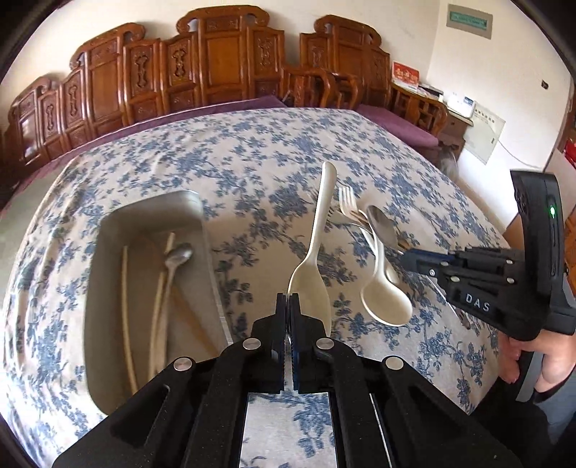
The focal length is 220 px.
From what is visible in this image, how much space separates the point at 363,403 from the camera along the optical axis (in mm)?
50

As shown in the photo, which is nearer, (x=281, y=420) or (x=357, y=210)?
(x=281, y=420)

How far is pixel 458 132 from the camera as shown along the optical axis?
113.3 centimetres

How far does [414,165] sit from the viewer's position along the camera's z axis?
0.436 meters

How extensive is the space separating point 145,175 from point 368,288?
40.0 centimetres

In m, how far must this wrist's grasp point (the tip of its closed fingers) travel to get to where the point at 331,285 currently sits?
0.101

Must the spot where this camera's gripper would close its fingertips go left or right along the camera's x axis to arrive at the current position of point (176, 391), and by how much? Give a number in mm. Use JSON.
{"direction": "left", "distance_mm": 36}

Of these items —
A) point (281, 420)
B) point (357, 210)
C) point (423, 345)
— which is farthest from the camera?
point (357, 210)

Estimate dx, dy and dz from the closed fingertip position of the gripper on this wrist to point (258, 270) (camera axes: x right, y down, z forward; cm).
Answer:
(-2.9, -0.9, 9.5)

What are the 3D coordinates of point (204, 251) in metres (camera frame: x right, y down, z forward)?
(-0.092, 0.007, 0.232)

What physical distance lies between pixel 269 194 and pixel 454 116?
5.293 ft

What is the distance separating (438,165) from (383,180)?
4.838 ft

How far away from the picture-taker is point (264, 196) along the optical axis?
12.00 inches

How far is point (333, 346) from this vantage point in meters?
0.078

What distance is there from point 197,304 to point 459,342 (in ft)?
0.946

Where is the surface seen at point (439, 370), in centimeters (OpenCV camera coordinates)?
(15.5, 12.8, 15.9)

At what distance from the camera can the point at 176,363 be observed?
0.066 metres

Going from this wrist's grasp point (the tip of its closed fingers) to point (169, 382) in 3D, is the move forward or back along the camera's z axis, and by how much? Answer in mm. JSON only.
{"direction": "back", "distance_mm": 74}

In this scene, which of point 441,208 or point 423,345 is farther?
point 441,208

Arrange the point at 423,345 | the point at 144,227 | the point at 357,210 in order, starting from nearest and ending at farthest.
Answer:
the point at 423,345
the point at 144,227
the point at 357,210

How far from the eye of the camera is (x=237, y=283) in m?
0.213

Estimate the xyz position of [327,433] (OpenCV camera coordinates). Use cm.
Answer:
(3.2, 15.1, 12.7)

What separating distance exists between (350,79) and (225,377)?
0.998 metres

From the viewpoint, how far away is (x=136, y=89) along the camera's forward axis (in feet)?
2.520

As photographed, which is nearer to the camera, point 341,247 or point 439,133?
point 341,247

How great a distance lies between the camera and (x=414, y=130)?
955mm

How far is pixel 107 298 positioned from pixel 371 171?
44.7 cm
